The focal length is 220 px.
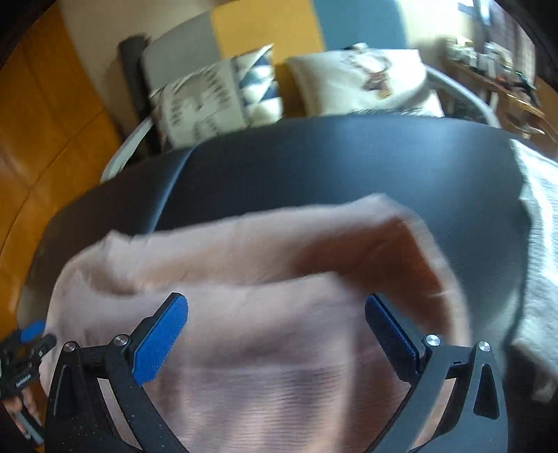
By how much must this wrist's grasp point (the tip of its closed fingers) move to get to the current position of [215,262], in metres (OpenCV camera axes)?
(-0.044, -0.014, 0.020)

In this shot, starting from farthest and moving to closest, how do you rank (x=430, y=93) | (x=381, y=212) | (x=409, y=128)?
(x=430, y=93), (x=409, y=128), (x=381, y=212)

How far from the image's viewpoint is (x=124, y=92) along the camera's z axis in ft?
2.79

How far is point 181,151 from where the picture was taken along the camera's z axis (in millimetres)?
354

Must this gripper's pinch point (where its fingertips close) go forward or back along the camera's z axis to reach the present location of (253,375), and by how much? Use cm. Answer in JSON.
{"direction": "back", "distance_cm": 3.5}

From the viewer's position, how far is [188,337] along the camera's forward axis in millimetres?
108

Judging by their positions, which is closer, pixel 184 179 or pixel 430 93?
pixel 184 179

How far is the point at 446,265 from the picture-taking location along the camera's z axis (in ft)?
0.43

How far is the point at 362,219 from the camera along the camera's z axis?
12.3cm

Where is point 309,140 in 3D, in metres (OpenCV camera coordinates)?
(0.046, -0.122, 0.267)

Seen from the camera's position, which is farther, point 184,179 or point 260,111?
point 260,111

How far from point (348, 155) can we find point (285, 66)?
2.037 ft

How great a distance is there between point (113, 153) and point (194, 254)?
1.40 meters

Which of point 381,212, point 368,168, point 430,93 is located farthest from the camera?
point 430,93

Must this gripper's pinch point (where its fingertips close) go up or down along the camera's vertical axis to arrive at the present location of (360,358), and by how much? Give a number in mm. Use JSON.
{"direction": "down", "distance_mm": 30}

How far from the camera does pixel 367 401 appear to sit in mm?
76

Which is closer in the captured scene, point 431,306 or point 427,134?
point 431,306

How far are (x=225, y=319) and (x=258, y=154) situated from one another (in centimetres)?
22.4

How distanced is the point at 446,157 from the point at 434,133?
6.2 cm

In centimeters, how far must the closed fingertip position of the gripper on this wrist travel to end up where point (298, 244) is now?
3.4

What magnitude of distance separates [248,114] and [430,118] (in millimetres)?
565

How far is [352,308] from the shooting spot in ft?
0.36

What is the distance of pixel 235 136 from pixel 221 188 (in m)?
0.13

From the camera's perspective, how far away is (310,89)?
572 mm

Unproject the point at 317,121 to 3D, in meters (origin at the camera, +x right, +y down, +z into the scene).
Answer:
(0.066, -0.170, 0.294)

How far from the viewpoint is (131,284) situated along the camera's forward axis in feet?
0.48

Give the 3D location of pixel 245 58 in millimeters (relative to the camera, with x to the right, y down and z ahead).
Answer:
(-102, -592, 546)
